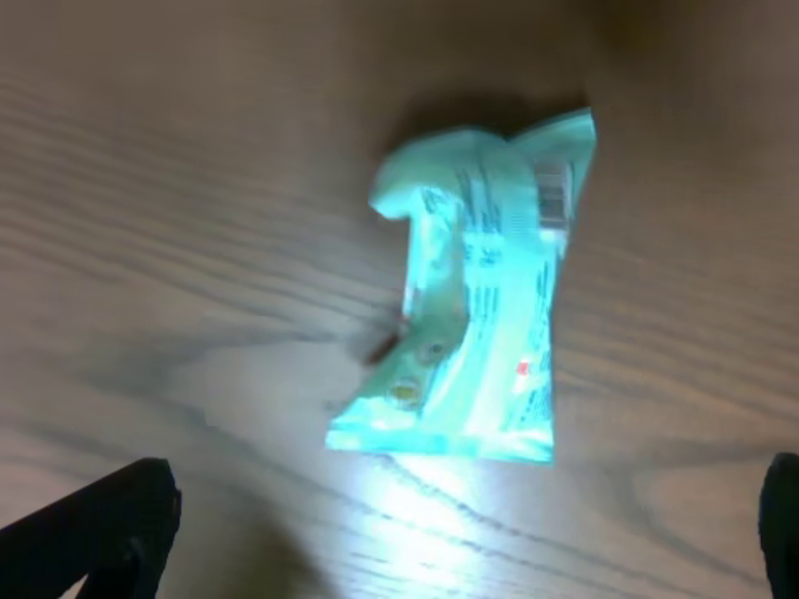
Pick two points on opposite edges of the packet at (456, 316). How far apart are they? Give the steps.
Real size: about 11.2 cm
Edge pixels: (438, 454), (481, 130)
Apparent size = sqrt((481 - 438)^2 + (454 - 130)^2) = 327 px
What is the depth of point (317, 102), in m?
0.194
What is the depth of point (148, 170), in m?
0.200
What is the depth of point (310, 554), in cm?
23.7
